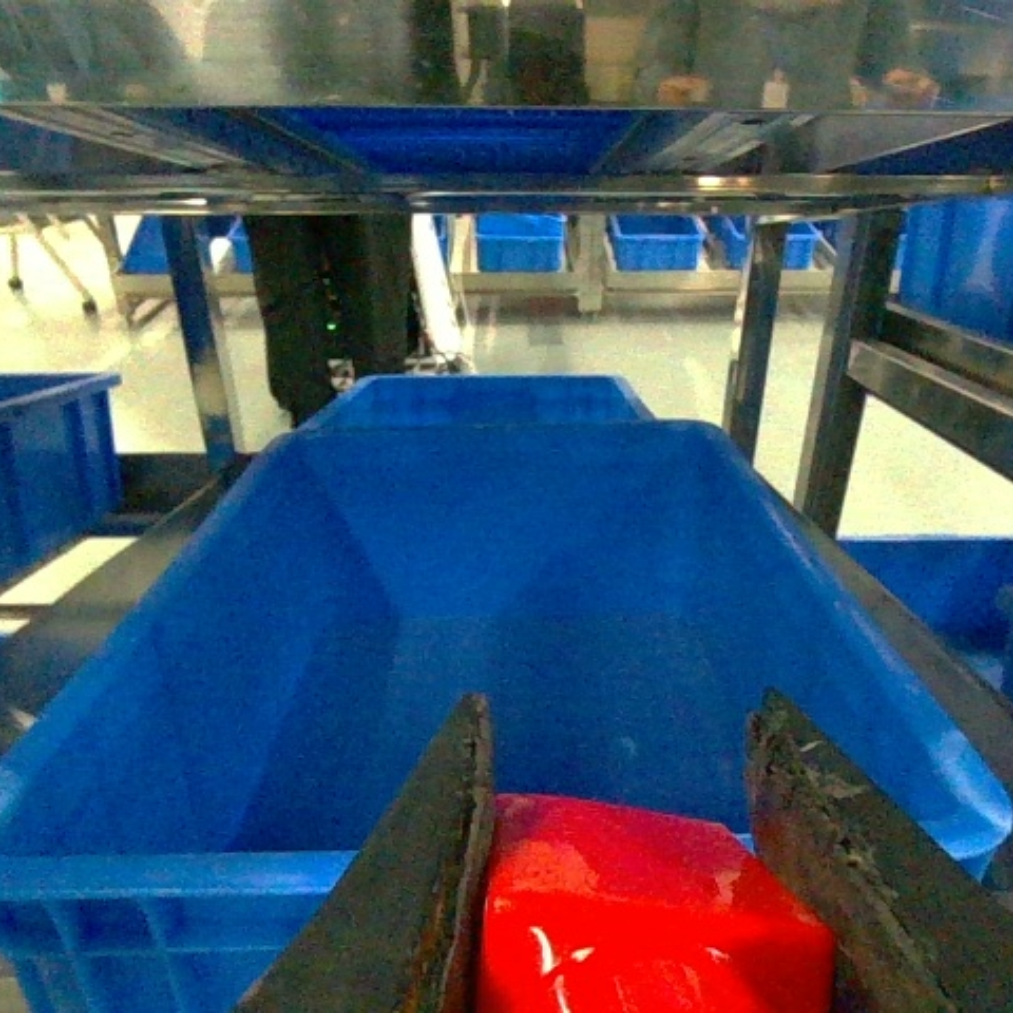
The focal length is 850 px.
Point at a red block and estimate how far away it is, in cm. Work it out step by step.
Location: (646, 910)
Endpoints: (486, 904), (803, 904)
Apparent size = 803 - 486 = 317 px
Physical size ~ 2.9 cm
Distance from the camera = focal length * physical size / apparent size = 850 * 2.9 / 317 = 7.8 cm
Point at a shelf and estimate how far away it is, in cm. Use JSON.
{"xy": [952, 404], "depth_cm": 78.3}
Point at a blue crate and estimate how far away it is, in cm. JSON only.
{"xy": [279, 699], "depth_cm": 54.0}
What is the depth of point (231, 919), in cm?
24.5
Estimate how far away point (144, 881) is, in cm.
23.7
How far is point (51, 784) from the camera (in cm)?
28.8
